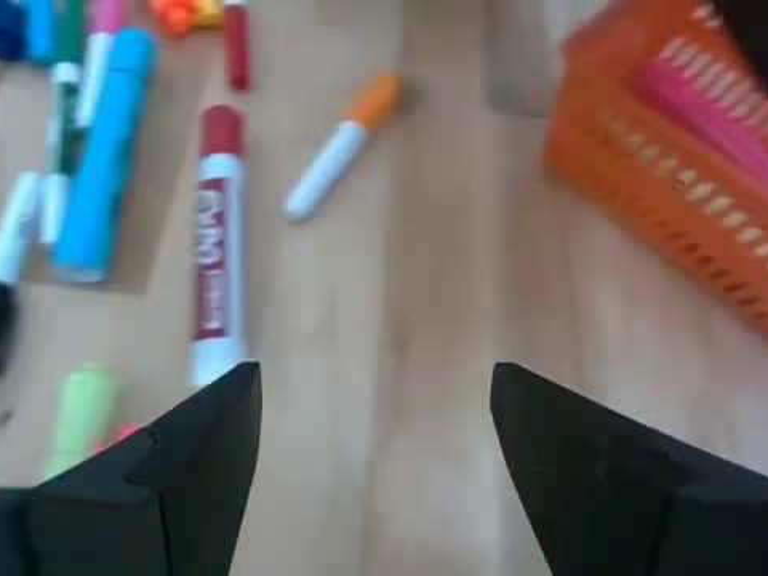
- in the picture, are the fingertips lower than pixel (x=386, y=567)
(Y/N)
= N
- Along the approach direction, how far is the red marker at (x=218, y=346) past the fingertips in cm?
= 5.5
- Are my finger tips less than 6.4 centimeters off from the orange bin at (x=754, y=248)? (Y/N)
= N
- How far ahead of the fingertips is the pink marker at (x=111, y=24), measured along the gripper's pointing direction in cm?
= 16.7
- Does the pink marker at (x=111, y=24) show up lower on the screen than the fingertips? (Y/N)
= N
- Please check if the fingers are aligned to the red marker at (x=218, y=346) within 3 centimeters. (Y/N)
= N
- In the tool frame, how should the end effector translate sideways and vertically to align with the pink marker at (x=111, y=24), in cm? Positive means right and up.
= -11.0, 8.7
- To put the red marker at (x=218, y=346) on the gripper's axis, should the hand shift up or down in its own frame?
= down
